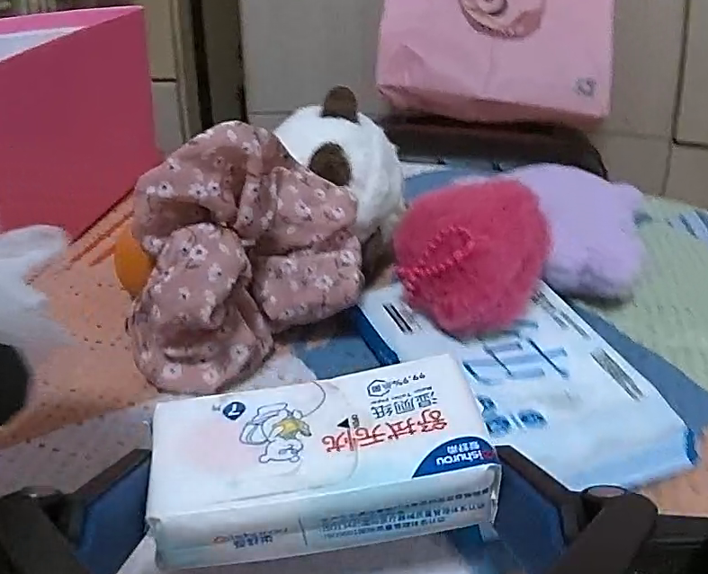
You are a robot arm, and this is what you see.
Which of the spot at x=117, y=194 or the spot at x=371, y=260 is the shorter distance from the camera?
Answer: the spot at x=371, y=260
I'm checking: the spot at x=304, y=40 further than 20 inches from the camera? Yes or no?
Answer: yes
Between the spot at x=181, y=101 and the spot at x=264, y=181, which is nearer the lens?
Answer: the spot at x=264, y=181
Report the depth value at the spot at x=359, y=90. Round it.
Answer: 41 inches
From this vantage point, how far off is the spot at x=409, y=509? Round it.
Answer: 5 inches
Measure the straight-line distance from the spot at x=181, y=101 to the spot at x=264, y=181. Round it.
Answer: 43 inches
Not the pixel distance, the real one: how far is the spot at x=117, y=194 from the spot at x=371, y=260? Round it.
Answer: 7 inches
